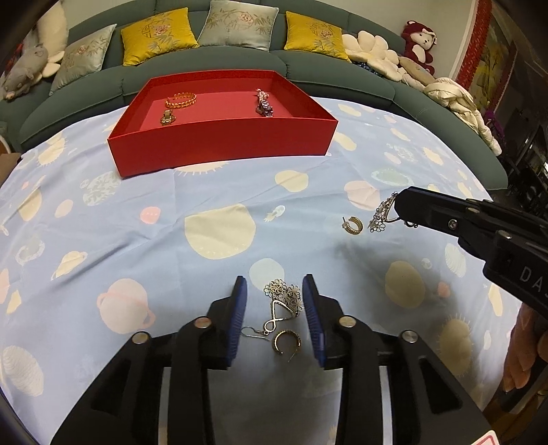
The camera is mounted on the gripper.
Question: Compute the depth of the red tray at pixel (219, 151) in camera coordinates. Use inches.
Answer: 7.7 inches

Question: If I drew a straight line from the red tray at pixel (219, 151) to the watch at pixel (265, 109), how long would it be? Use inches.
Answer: 5.0 inches

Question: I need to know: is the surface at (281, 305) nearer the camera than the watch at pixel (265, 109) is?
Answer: yes

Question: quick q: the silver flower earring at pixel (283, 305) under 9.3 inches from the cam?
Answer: yes

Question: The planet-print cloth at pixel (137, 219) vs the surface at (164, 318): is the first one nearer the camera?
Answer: no

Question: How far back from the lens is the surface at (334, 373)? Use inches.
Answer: 4.3 inches

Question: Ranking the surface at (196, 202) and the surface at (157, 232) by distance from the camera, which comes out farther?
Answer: the surface at (196, 202)

